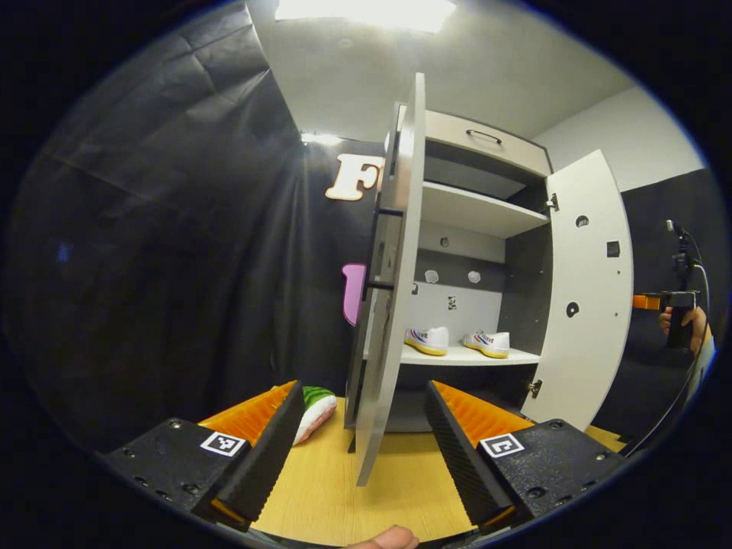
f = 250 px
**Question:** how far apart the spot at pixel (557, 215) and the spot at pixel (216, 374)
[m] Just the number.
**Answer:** 1.195

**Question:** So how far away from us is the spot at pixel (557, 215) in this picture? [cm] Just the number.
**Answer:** 50.1

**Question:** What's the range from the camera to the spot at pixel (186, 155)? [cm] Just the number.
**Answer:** 36.5

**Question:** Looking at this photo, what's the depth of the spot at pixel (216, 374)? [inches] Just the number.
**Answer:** 25.5

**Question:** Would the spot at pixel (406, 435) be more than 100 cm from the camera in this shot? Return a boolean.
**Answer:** False

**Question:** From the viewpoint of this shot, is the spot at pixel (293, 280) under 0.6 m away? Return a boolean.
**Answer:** False

